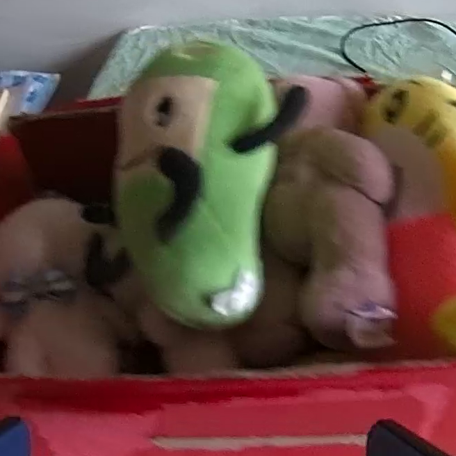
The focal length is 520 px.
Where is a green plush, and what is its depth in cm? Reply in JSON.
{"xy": [200, 121], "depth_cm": 19.7}
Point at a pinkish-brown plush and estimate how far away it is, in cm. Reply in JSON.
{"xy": [331, 190], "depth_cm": 22.3}
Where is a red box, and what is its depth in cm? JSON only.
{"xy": [131, 422], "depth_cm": 21.7}
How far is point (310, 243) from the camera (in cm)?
23.0
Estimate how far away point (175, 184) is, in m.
0.182
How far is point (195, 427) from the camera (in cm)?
21.8
